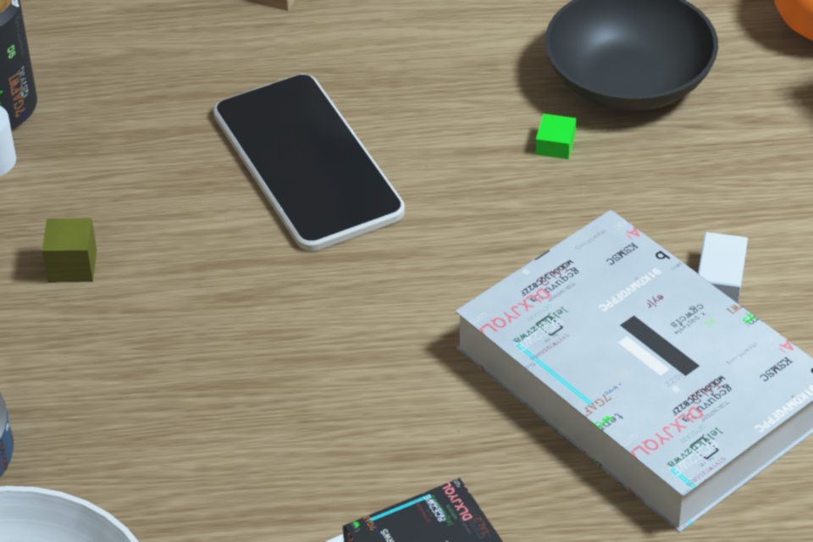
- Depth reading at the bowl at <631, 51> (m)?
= 1.59
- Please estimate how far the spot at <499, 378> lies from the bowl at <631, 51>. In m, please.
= 0.31
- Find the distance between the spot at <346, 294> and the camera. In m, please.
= 1.45
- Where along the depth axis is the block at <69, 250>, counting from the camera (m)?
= 1.44
